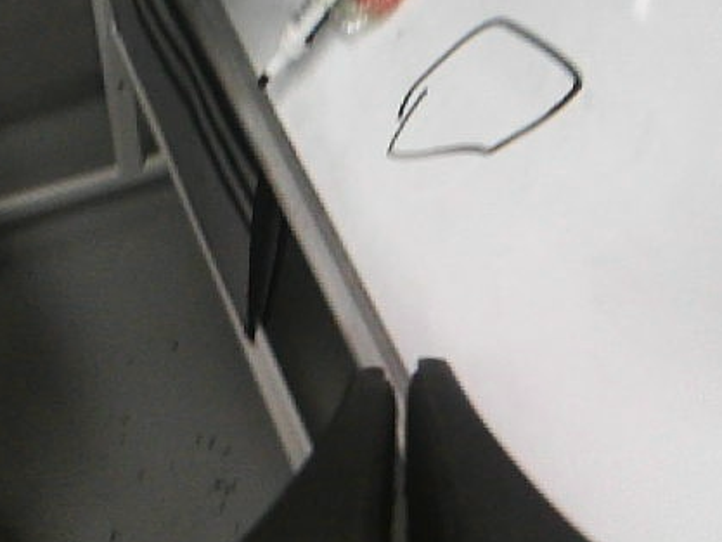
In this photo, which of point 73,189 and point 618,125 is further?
point 73,189

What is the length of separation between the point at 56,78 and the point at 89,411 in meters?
0.52

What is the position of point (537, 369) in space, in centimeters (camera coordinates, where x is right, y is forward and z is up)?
(6.7, 32.5, -3.8)

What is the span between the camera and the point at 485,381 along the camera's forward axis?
33.9 cm

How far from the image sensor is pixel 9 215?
4.312ft

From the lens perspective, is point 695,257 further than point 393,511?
Yes

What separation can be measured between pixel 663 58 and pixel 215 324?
109.6 centimetres

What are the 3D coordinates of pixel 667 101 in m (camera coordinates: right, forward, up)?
(0.110, 0.295, 0.061)

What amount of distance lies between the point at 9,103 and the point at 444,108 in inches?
46.87

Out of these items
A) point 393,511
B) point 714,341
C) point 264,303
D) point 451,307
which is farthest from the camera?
point 264,303

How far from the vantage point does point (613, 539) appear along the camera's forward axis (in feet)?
1.00

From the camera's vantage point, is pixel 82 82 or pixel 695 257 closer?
pixel 695 257

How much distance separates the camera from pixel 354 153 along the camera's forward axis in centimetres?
38.6

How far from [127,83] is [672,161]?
0.98 m

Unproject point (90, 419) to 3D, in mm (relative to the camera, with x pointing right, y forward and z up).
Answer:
(-381, 1255, -208)

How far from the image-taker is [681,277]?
29.1cm

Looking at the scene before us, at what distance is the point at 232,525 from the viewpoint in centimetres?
119.9

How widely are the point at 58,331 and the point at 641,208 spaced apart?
3.780ft

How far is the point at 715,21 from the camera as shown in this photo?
287mm

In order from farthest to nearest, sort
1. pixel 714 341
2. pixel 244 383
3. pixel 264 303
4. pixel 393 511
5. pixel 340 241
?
pixel 244 383, pixel 264 303, pixel 340 241, pixel 714 341, pixel 393 511

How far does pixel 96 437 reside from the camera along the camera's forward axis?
124.4 centimetres

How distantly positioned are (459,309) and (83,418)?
3.354 feet

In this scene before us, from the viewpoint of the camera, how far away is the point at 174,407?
1.27m
